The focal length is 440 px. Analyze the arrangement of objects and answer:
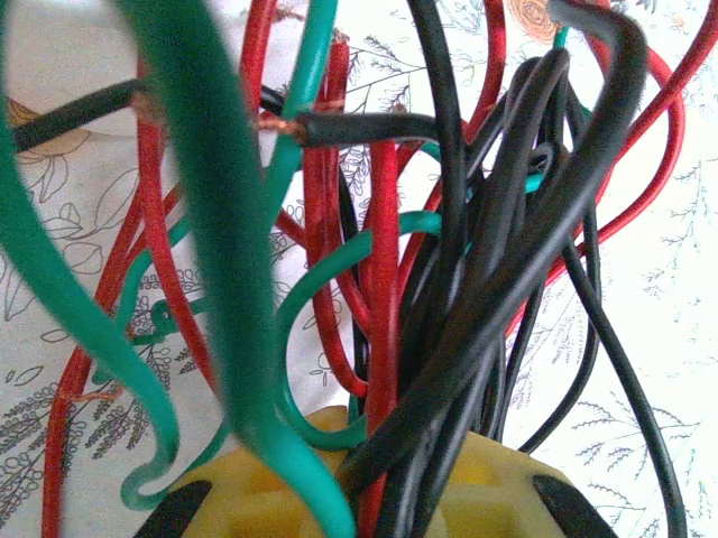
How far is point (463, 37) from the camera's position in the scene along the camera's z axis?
192 millimetres

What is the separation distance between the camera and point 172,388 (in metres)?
0.114

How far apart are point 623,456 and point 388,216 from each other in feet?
0.570

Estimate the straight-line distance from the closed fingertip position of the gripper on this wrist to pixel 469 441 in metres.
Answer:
0.026

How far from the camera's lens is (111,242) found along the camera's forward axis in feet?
0.382

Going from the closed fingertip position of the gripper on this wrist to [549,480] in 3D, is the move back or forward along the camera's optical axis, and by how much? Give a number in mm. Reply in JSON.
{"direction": "back", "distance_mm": 31}

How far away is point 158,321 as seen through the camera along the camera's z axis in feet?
0.381

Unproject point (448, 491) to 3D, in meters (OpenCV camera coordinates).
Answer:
(0.012, 0.031, 0.061)

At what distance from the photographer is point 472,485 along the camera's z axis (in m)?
0.062

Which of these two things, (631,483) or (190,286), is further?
(631,483)

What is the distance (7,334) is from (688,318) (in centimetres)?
26.9

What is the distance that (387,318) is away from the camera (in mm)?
59

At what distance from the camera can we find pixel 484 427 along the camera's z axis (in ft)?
0.372

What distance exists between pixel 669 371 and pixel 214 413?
0.198m

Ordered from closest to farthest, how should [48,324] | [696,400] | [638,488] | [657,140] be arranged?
[48,324] < [638,488] < [696,400] < [657,140]

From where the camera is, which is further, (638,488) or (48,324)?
(638,488)

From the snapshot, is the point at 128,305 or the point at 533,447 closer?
the point at 128,305

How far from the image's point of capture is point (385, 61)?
0.559 feet

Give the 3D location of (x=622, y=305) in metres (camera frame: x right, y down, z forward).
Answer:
(0.117, 0.016, 0.195)

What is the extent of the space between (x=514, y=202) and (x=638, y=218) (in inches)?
7.69

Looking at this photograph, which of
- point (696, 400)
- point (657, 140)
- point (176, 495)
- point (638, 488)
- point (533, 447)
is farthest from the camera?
point (657, 140)

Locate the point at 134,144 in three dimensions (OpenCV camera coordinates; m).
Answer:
(-0.066, -0.036, 0.124)

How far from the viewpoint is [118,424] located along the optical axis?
0.354 feet

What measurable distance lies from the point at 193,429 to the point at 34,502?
3.6cm

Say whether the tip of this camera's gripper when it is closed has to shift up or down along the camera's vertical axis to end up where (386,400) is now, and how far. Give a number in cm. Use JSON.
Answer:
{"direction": "up", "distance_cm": 1.7}

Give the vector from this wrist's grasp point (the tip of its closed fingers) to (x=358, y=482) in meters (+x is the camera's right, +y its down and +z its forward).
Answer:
(-0.002, -0.008, -0.039)

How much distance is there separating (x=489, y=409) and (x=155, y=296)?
3.72 inches
